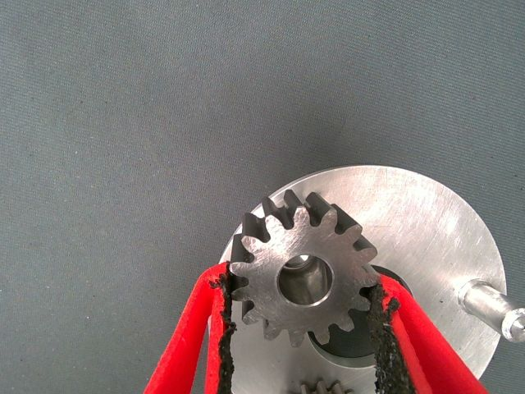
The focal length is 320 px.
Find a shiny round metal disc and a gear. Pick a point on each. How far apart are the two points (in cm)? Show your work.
Shiny round metal disc: pixel (431, 238), depth ≈ 13.6 cm
Gear: pixel (301, 268), depth ≈ 9.8 cm
Difference in the image plane ≈ 6.0 cm
Depth difference = 13.6 − 9.8 = 3.8 cm
Distance = √(difference in the image plane² + depth difference²) = √(6.0² + 3.8²) = 7.1 cm
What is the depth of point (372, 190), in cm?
13.2
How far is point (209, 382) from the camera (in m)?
0.063
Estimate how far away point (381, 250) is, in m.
0.136
